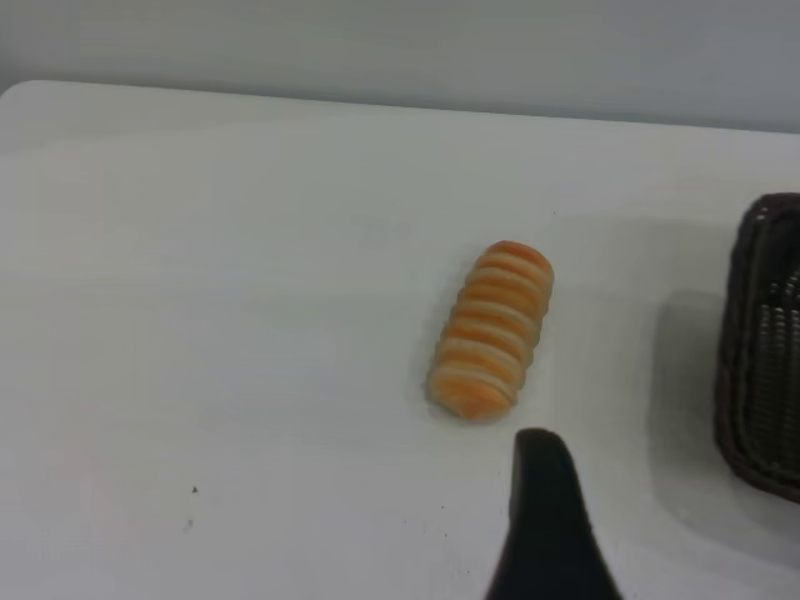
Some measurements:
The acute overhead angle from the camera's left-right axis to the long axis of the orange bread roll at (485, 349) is 69 deg.
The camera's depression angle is 54 deg.
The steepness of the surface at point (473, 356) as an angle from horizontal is 16 deg.
